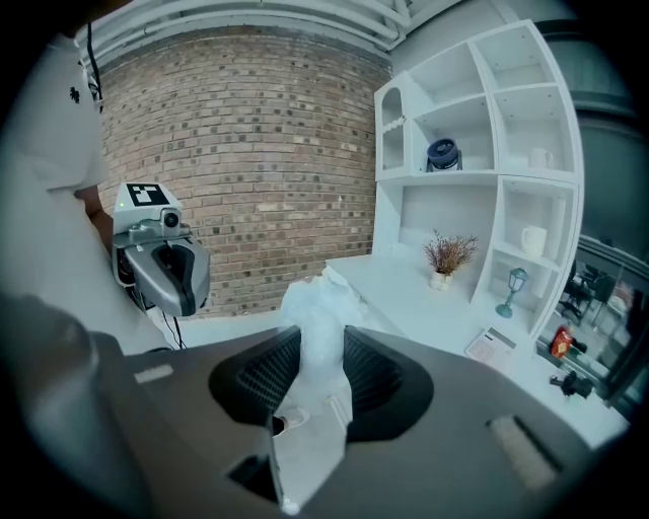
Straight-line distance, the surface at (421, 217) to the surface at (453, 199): 0.26 m.
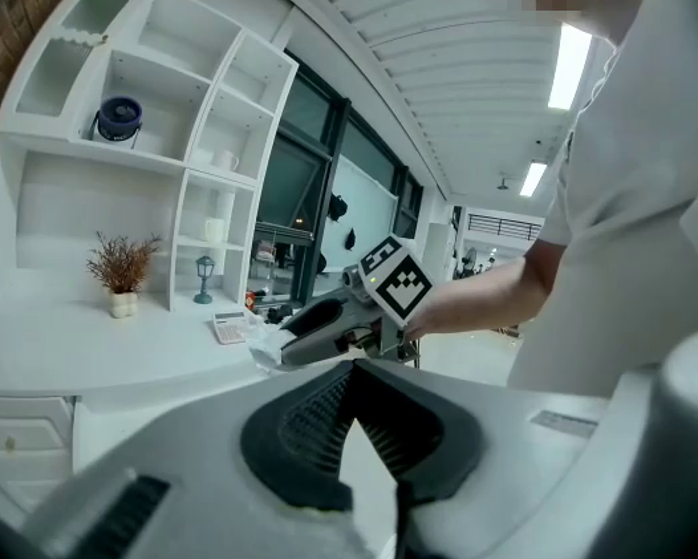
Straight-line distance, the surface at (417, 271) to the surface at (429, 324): 0.10 m.
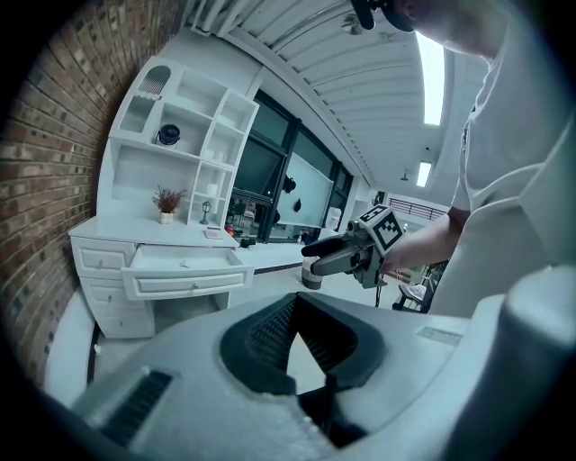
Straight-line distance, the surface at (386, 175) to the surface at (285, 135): 3.22 m.
